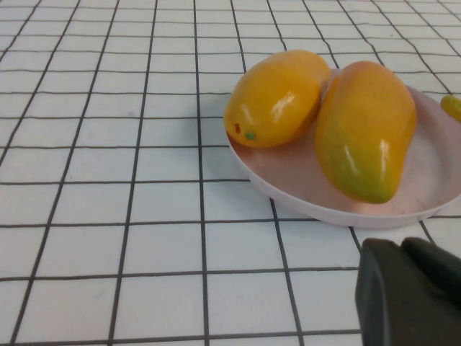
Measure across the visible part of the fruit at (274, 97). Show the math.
Actual span ~ 6.1 cm
Edge pixels: (238, 83), (316, 114)
Span in pixels = sqrt((316 - 238)**2 + (114 - 83)**2) = 84 px
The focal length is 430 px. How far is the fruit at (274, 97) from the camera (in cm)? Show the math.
Depth = focal length * actual span / span in pixels = 430 * 6.1 / 84 = 31.2 cm
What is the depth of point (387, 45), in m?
0.485
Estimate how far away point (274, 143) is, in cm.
31.0
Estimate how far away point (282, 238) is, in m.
0.275
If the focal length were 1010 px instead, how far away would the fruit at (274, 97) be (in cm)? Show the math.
Depth = focal length * actual span / span in pixels = 1010 * 6.1 / 84 = 73.3 cm
